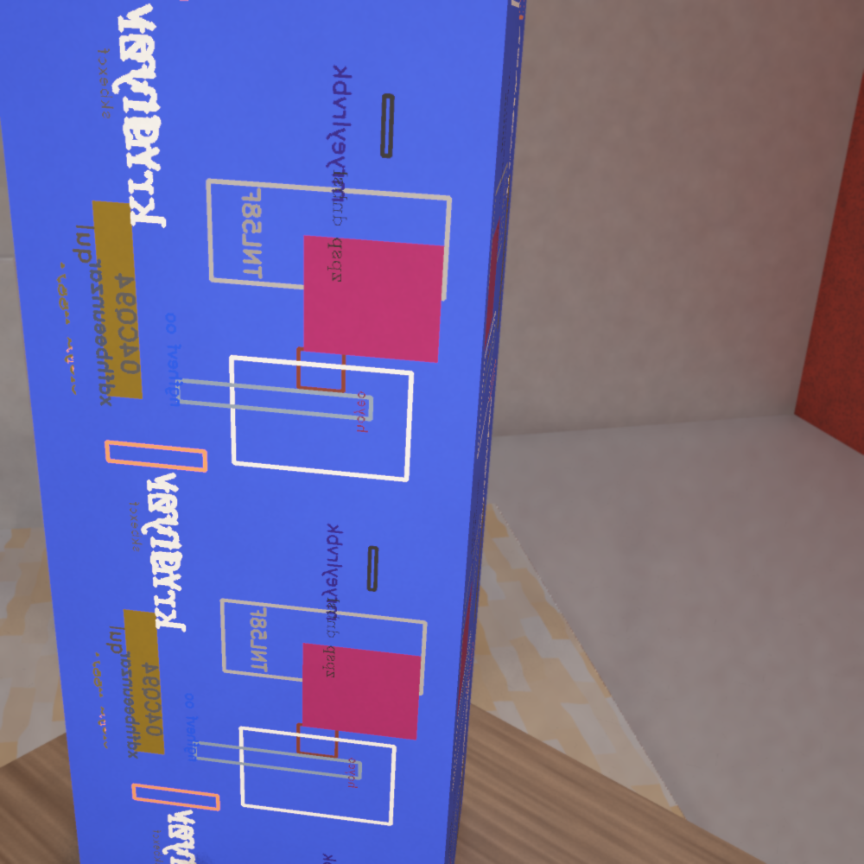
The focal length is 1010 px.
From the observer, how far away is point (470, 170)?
0.137 m

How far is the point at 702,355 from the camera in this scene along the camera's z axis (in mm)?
3459

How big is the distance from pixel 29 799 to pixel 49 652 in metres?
0.870

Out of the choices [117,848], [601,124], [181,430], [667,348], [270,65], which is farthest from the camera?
[667,348]

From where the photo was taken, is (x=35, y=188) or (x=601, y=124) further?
(x=601, y=124)

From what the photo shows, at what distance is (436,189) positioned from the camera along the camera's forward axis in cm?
13.9

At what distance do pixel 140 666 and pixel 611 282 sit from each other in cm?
317.6

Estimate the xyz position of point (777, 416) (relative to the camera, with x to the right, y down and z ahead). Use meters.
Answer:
(1.246, -0.055, 3.643)

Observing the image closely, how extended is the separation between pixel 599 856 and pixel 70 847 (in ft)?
0.428

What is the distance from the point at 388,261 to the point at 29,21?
5.8 centimetres

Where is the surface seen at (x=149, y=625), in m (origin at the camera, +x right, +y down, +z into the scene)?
(-0.048, 0.033, 0.172)

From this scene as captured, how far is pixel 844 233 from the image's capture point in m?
3.361

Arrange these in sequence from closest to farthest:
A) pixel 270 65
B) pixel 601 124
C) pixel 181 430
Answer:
1. pixel 270 65
2. pixel 181 430
3. pixel 601 124

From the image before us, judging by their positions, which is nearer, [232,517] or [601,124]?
[232,517]

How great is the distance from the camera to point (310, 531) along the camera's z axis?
16.1 cm

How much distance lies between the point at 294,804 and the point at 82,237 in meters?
0.106

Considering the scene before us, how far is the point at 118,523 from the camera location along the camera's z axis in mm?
165

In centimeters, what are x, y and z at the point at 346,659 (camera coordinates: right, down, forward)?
(-1.4, 3.8, 16.9)

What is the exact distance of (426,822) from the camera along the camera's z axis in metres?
0.181

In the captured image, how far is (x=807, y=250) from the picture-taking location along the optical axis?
3.424 metres

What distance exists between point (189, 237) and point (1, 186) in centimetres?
275.1

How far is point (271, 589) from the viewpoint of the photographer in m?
0.166
